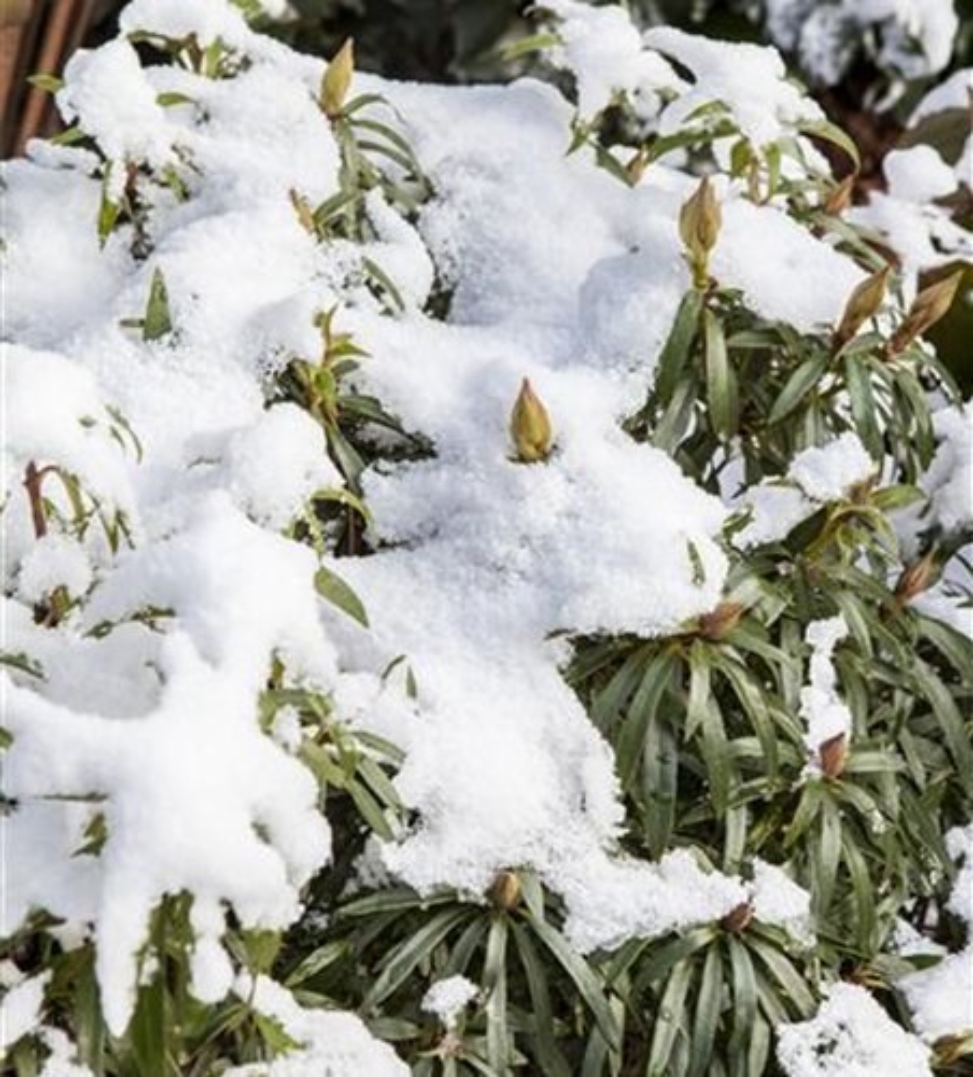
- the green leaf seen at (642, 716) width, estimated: 0.01 metres
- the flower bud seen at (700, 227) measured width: 0.02 metres
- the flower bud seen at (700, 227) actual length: 0.06 metres
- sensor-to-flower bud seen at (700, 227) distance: 1.40 metres
